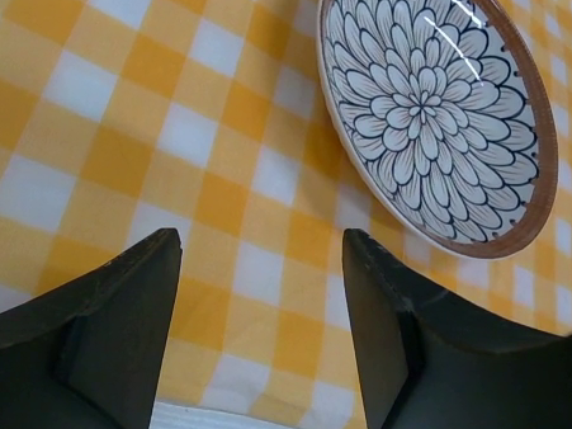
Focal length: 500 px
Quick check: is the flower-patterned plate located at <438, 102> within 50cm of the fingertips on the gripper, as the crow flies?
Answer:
yes
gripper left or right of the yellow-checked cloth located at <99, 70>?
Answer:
right
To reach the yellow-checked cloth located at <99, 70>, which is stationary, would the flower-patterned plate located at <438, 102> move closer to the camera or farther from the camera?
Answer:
closer
